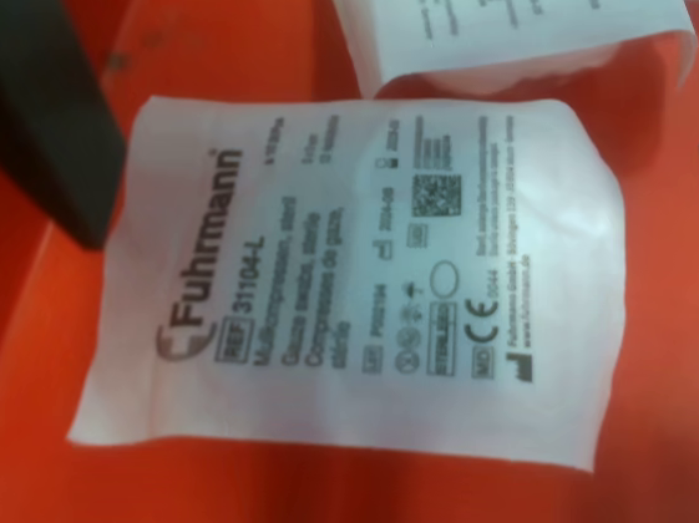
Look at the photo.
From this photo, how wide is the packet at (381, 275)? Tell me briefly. In reality, the packet at (381, 275) is 8.6 cm wide.
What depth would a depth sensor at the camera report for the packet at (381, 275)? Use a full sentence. The distance from the camera to the packet at (381, 275) comes out to 12.2 cm.
